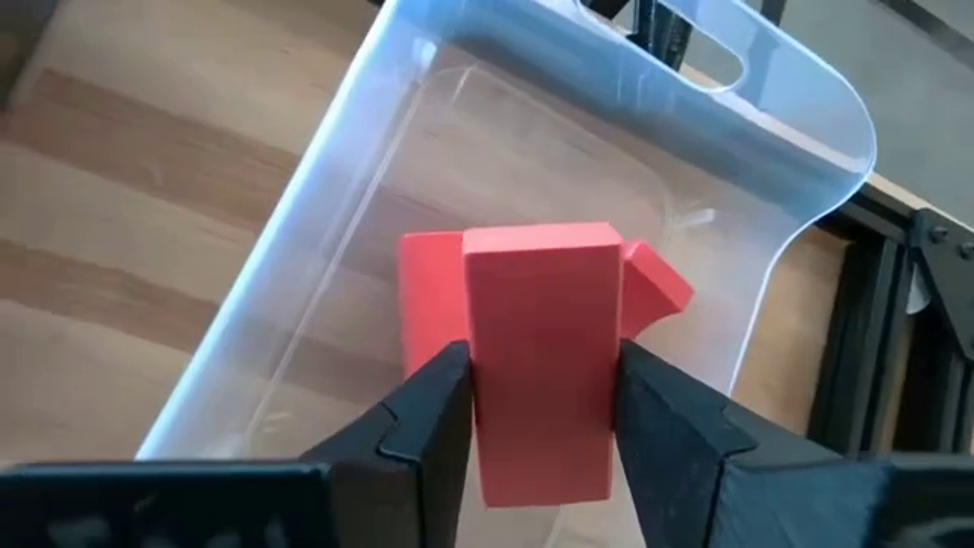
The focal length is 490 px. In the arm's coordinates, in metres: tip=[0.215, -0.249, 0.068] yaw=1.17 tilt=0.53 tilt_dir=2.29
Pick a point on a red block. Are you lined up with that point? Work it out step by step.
Red block: at (542, 297)
Spot straight below the gripper: (543, 359)
Offset right in the image ≈ -0.007 m
Offset up in the image ≈ 0.012 m
Image right, in the arm's axes = (cos(yaw), sin(yaw)) = (cos(1.17), sin(1.17)) = (0.390, 0.921)
Image up, in the arm's axes = (-sin(yaw), cos(yaw)) = (-0.921, 0.390)
Move = offset right * image right + offset up * image up = -0.007 * (0.390, 0.921) + 0.012 * (-0.921, 0.390) = (-0.014, -0.002) m
Target = tip + move = (0.215, -0.249) + (-0.014, -0.002) = (0.201, -0.251) m
Distance to move = sqrt((-0.014)^2 + (-0.002)^2) = 0.014 m
Lined up (within 0.02 m)? 0.014 < 0.02, so yes
